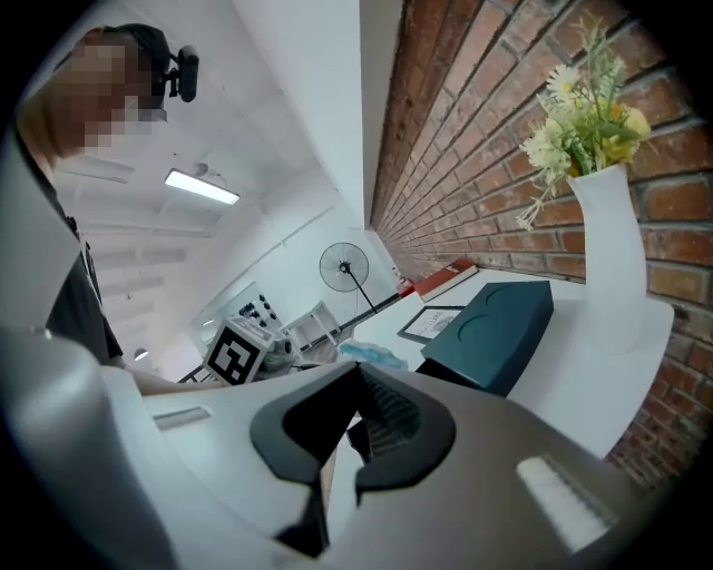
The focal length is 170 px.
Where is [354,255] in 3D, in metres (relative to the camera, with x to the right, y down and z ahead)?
(-0.073, -0.440, 2.763)

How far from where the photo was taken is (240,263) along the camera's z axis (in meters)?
3.238

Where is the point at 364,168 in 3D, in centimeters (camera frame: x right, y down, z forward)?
(3.1, -61.7, 81.3)

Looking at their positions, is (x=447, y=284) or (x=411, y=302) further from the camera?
(x=411, y=302)

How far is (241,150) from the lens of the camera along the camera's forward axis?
1751 mm

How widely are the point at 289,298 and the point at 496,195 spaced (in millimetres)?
3567

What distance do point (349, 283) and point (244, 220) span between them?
2654 millimetres

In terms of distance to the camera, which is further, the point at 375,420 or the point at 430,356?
the point at 430,356

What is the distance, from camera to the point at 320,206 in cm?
301.9

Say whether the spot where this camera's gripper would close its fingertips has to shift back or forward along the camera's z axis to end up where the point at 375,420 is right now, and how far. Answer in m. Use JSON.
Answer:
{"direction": "back", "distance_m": 0.024}

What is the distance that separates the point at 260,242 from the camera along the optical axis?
3.152 metres

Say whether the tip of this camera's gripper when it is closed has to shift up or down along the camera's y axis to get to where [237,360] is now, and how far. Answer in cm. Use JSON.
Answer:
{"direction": "down", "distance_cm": 2.8}

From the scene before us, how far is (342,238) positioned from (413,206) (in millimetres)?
2349

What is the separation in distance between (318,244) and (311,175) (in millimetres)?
1398

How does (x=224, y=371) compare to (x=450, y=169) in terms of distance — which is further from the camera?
(x=450, y=169)

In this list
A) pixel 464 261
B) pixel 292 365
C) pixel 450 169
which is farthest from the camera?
pixel 464 261

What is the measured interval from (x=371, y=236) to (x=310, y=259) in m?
1.264

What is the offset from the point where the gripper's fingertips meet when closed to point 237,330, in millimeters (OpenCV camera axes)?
(-122, -2, 46)

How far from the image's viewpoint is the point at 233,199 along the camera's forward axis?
2.140 metres

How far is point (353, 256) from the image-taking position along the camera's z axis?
108.68 inches

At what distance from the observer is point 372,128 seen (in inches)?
20.12

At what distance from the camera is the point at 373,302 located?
327.7cm

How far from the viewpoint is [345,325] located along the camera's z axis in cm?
339.0

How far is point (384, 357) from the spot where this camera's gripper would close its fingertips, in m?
0.104

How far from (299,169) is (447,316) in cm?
368.4

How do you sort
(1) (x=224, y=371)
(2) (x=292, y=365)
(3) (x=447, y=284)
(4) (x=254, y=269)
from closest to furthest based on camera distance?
(1) (x=224, y=371) → (2) (x=292, y=365) → (3) (x=447, y=284) → (4) (x=254, y=269)

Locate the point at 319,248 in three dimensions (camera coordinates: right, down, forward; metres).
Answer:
(-0.773, -0.640, 3.156)
